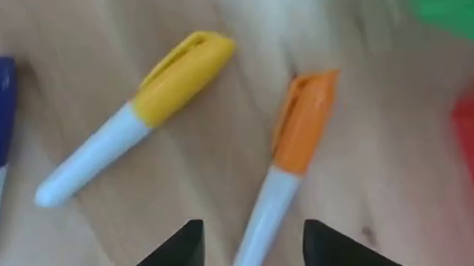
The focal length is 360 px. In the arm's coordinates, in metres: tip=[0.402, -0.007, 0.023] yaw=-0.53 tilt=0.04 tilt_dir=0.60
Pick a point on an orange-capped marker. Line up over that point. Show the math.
Orange-capped marker: at (282, 170)
Where the gripper would land: (245, 190)
Gap right in the picture: about 0.012 m
Gap up in the picture: about 0.012 m
Picture right, in the arm's axes = (cos(yaw), sin(yaw)) = (cos(-0.53), sin(-0.53)) = (0.863, -0.506)
Picture up, in the arm's axes = (-sin(yaw), cos(yaw)) = (0.506, 0.863)
Move = gap right * picture right + gap up * picture up = 0.012 * (0.863, -0.506) + 0.012 * (0.506, 0.863) = (0.016, 0.004) m
Goal = tip + move = (0.402, -0.007) + (0.016, 0.004) = (0.418, -0.003) m
Length of the move = sqrt(0.016^2 + 0.004^2) = 0.016 m
Already lined up (within 0.02 m)? 0.016 < 0.02, so yes
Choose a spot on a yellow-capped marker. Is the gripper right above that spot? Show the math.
Yellow-capped marker: at (137, 115)
Where the gripper would land: (245, 190)
Gap right in the picture: about -0.037 m
Gap up in the picture: about 0.032 m
Picture right, in the arm's axes = (cos(yaw), sin(yaw)) = (cos(-0.53), sin(-0.53)) = (0.863, -0.506)
Picture up, in the arm's axes = (-sin(yaw), cos(yaw)) = (0.506, 0.863)
Move = gap right * picture right + gap up * picture up = -0.037 * (0.863, -0.506) + 0.032 * (0.506, 0.863) = (-0.016, 0.046) m
Goal = tip + move = (0.402, -0.007) + (-0.016, 0.046) = (0.386, 0.039) m
Length of the move = sqrt((-0.016)^2 + 0.046^2) = 0.049 m
Lined up (within 0.02 m)? 0.049 >= 0.02, so no
